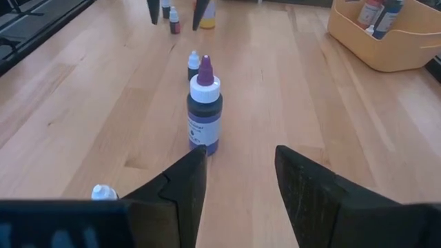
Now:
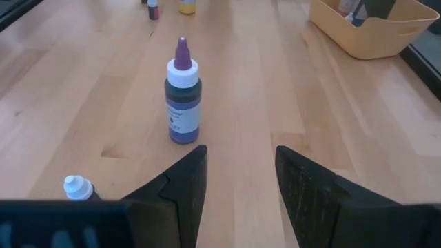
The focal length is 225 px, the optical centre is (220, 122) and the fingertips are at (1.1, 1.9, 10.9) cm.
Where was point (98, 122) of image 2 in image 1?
[123, 133]
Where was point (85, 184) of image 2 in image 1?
[111, 193]
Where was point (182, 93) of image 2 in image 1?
[204, 108]
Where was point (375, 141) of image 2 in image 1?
[399, 155]
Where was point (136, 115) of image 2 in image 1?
[157, 127]
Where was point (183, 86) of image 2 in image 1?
[205, 101]
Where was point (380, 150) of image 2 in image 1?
[405, 165]
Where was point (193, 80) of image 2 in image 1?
[214, 95]
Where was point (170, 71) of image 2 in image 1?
[193, 87]
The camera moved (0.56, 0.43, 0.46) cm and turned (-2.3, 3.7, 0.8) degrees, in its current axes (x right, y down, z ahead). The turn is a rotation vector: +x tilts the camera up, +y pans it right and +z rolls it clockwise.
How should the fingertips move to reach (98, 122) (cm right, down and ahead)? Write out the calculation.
Same point in image 1: (123, 133)
Lens distortion: small
Corrected for the turn = (123, 133) rotated by (2.3, -3.7, -0.8) degrees = (105, 126)
Shift in x = 105 - 98 = 7 px, too small to triangulate
Depth by eye ≈ 25.6 cm
Right of the camera = (x - centre x) · depth / focal length = (98 - 220) · 25.6 / 225 = -13.9 cm
Down from the camera = (y - centre y) · depth / focal length = (122 - 122) · 25.6 / 225 = 0.0 cm
From the fingertips = (right, down, depth) - fingertips = (-13.9, 0.0, 25.6) - (1.1, 1.9, 10.9) = (-15.0, -1.9, 14.7) cm
Between the fingers? no
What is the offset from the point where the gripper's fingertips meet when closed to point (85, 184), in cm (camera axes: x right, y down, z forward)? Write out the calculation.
Same point in image 1: (111, 193)
Lens distortion: small
Corrected for the turn = (111, 193) rotated by (2.3, -3.7, -0.8) degrees = (95, 187)
Shift in x = 95 - 85 = 10 px
Pixels from centre = 95 - 220 = -125 px
Depth = (focal length · move right - pixels from centre · move ahead) / shift = (225 · 0.56 - (-125) · 0.46) / 10 = (126 - (-57.5)) / 10 = 183.5 / 10 = 18.4 cm
Right of the camera ≈ -11.2 cm
Down from the camera ≈ 5.1 cm
From the fingertips = (right, down, depth) - fingertips = (-11.2, 5.1, 18.4) - (1.1, 1.9, 10.9) = (-12.3, 3.2, 7.5) cm
Between the fingers? no
